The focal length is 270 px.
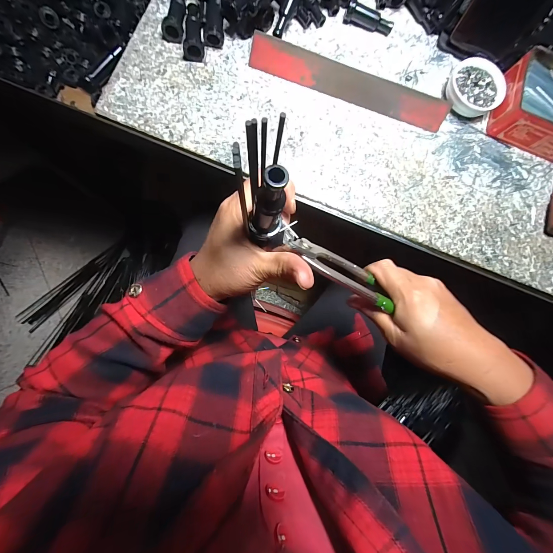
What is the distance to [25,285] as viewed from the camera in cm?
104.7

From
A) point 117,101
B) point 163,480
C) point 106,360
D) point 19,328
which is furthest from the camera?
point 19,328

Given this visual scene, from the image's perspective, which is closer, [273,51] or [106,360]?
[106,360]

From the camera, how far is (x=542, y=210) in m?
0.370

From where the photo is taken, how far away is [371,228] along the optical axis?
0.344 metres

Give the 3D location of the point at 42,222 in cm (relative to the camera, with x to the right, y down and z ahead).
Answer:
(-89.9, -20.8, 106.3)

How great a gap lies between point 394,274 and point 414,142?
0.223 meters

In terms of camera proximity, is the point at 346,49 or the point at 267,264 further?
the point at 346,49

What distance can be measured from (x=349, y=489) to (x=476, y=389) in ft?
0.444

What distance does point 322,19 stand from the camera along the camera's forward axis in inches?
13.94

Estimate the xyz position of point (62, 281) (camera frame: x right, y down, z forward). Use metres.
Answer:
(-0.811, 0.019, 1.050)

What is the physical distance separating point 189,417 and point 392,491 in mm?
150

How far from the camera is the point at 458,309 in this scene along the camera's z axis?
0.237 m

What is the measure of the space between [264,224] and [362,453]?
186 mm

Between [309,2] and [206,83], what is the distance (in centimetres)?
17.2

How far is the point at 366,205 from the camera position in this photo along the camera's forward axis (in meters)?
0.341

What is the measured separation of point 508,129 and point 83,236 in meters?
1.285

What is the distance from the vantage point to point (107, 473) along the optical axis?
14.9 cm

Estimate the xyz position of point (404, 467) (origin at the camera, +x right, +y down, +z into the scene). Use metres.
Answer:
(0.092, 0.137, 0.198)

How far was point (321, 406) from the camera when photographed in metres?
0.241

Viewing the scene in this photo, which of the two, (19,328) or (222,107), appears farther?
(19,328)

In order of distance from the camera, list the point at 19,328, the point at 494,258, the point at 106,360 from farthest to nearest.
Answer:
1. the point at 19,328
2. the point at 494,258
3. the point at 106,360

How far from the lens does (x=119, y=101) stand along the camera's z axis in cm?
32.1
